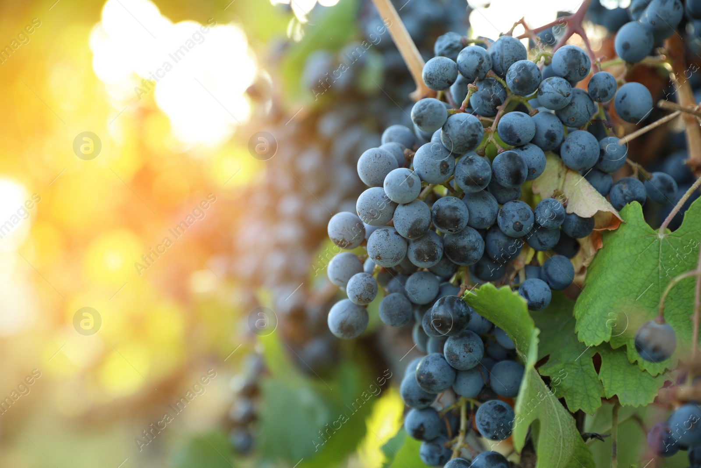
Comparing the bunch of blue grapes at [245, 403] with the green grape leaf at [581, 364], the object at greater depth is the bunch of blue grapes.
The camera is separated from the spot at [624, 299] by 0.182 meters.
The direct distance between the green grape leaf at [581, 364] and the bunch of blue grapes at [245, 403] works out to 0.246 meters.
